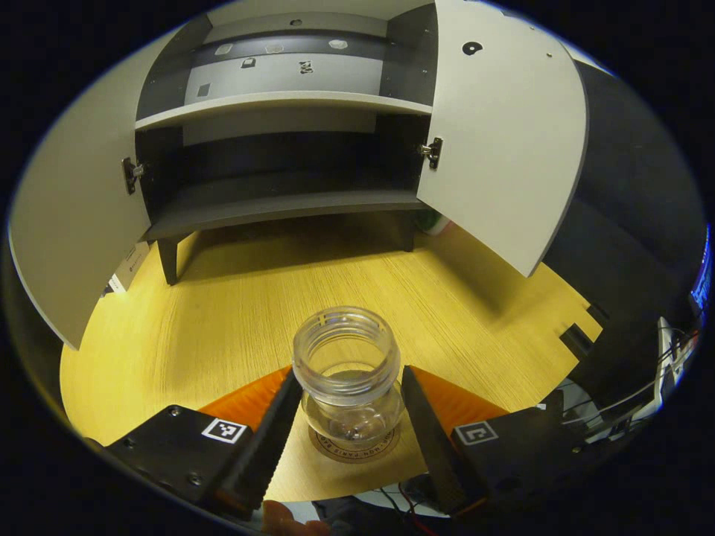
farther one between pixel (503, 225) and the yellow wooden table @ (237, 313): The yellow wooden table @ (237, 313)
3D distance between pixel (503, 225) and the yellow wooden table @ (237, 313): 345 mm
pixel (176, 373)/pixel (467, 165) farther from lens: Pixel (467, 165)
